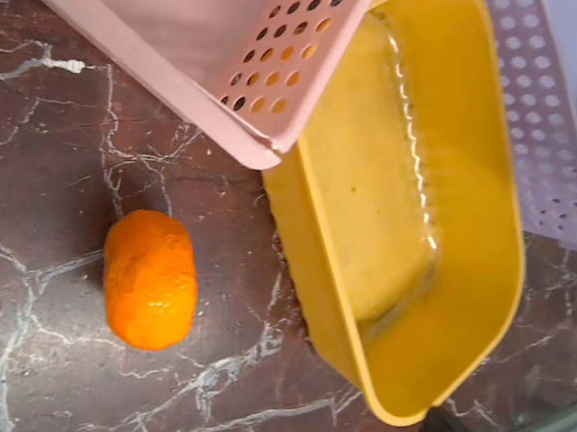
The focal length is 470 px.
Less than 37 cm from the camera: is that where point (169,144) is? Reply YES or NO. YES
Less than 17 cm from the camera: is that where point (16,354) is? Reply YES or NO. NO
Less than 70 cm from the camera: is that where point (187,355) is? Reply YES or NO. YES
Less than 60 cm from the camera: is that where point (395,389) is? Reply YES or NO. YES
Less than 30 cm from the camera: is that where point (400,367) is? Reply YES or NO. NO
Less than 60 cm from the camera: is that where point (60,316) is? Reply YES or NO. YES
